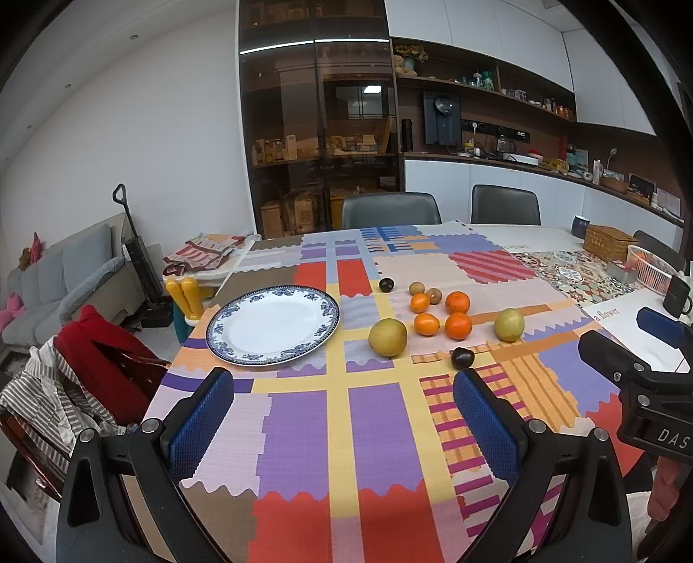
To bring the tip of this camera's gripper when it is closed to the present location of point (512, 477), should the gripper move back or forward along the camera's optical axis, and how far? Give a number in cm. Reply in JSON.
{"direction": "back", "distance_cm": 7.8}

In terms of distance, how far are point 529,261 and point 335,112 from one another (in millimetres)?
1238

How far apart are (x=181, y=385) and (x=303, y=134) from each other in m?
1.389

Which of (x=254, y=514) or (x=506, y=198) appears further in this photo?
(x=506, y=198)

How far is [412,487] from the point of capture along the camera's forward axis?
0.185m

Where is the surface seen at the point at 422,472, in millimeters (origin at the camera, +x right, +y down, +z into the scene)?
(72, 163, 198)

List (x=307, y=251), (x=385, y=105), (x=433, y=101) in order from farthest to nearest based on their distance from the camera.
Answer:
(x=433, y=101) > (x=385, y=105) > (x=307, y=251)

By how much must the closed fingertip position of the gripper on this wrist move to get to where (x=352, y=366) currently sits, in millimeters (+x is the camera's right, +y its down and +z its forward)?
(12, 56, 200)

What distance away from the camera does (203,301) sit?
1422 mm

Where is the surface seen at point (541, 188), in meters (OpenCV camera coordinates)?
(1.296, -0.694, 1.282)

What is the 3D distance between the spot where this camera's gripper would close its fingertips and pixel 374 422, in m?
0.162

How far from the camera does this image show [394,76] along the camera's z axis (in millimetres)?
1063

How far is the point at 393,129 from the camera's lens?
48.37 inches

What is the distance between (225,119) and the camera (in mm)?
1340

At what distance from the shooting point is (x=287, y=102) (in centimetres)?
114.2

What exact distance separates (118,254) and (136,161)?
73.5 cm

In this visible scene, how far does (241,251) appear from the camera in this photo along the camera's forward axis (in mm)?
1428

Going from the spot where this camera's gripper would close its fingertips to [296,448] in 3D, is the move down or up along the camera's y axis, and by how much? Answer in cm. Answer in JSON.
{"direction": "down", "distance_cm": 11.8}

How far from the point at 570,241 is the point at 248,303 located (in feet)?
3.612

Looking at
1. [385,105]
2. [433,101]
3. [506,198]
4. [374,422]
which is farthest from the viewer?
[433,101]

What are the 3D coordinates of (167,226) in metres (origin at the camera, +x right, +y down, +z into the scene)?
(-1.310, -0.510, 1.629)

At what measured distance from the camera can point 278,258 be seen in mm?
680

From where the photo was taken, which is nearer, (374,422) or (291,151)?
(374,422)

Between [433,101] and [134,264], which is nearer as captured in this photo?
[433,101]

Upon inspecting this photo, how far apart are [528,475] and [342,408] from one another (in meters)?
0.247

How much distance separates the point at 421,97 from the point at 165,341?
7.935 ft

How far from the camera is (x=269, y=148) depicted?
132.8 cm
